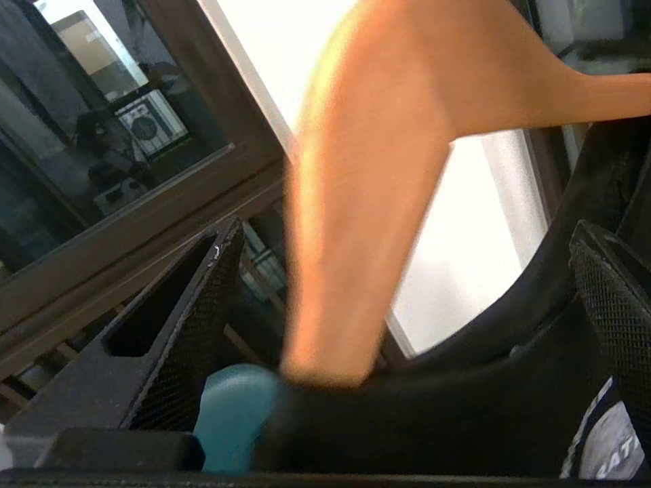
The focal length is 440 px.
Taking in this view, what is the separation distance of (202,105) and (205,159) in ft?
0.348

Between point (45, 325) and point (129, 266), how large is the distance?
0.187 metres

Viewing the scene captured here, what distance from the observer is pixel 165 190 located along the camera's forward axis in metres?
0.905

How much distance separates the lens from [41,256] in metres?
0.911

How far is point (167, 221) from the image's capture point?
0.924 m

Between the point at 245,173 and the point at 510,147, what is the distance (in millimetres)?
563

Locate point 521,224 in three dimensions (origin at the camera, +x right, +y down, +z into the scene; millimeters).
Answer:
(466, -46, 1009)

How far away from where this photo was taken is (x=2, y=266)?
906mm

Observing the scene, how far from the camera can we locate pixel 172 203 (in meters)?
0.916

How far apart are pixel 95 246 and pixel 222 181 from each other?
27.5 centimetres

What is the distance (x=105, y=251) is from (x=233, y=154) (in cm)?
31.7

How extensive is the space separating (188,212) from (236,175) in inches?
4.79

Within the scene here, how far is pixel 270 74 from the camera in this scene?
814 mm

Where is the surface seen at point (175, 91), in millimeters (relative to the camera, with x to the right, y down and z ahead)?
(-283, -291, 876)

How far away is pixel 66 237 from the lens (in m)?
0.916

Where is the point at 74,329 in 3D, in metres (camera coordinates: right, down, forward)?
(-0.479, 0.166, 0.897)

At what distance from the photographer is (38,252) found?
913 mm

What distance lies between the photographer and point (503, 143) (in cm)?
90.6
